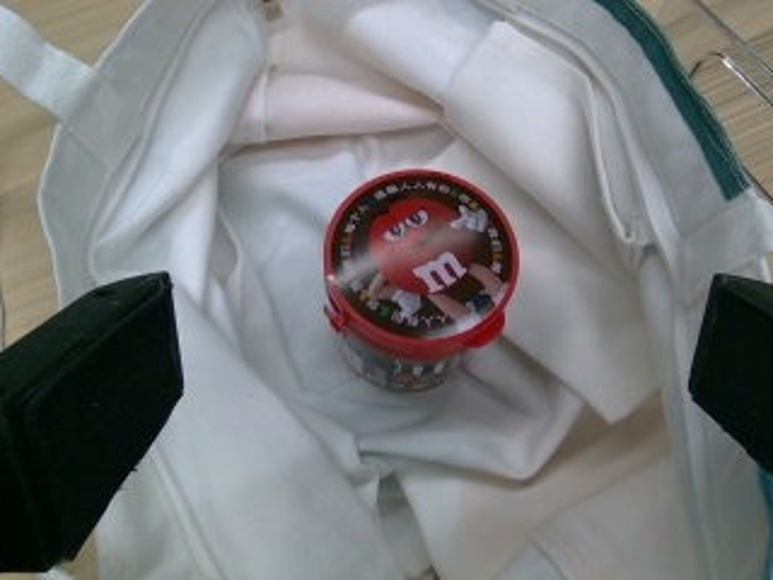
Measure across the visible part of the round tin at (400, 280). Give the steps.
Actual size ~ 6.0 cm
Endpoints: (327, 280), (515, 280)
Size in the image = 515 - 327 = 188 px
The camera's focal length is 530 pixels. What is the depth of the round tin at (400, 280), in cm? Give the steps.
Distance = focal length * actual size / size in the image = 530 * 6.0 / 188 = 16.9 cm
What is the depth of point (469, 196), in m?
0.180
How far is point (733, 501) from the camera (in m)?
0.134
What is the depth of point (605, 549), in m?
0.156
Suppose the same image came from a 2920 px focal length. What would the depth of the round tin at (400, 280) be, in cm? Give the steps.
Distance = focal length * actual size / size in the image = 2920 * 6.0 / 188 = 93.2 cm
